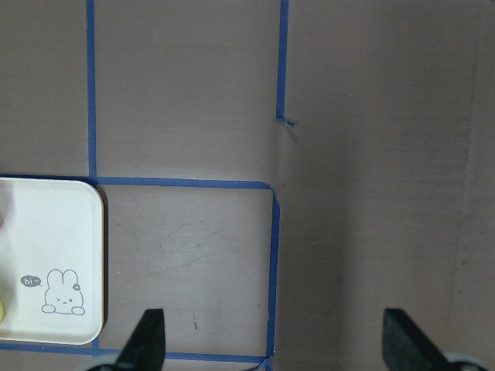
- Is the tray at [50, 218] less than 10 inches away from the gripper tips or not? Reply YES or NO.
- NO.
